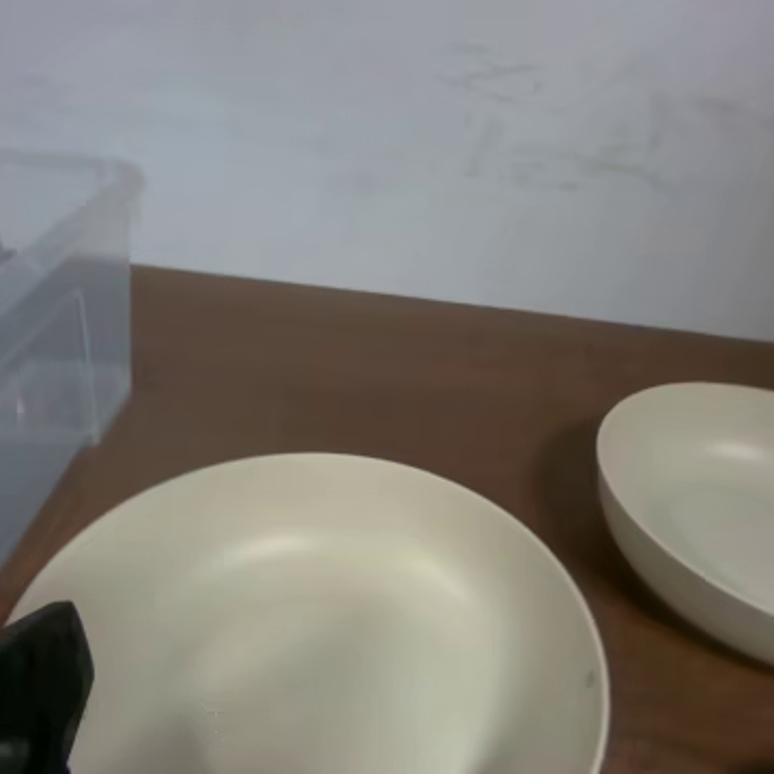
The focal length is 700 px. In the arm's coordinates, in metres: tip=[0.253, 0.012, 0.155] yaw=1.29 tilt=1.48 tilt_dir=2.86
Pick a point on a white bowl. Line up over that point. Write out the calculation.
White bowl: at (770, 504)
Going straight down, the gripper lands: below the picture
Gap right in the picture ~ 0.220 m
Gap up in the picture ~ 0.261 m
Picture right, in the arm's axes = (cos(yaw), sin(yaw)) = (cos(1.29), sin(1.29)) = (0.277, 0.961)
Picture up, in the arm's axes = (-sin(yaw), cos(yaw)) = (-0.961, 0.277)
Move = gap right * picture right + gap up * picture up = 0.220 * (0.277, 0.961) + 0.261 * (-0.961, 0.277) = (-0.190, 0.284) m
New position = tip + move = (0.253, 0.012) + (-0.190, 0.284) = (0.063, 0.296) m
Distance to move = sqrt((-0.190)**2 + 0.284**2) = 0.342 m
Lined up already (within 0.02 m)? 0.342 >= 0.02, so no
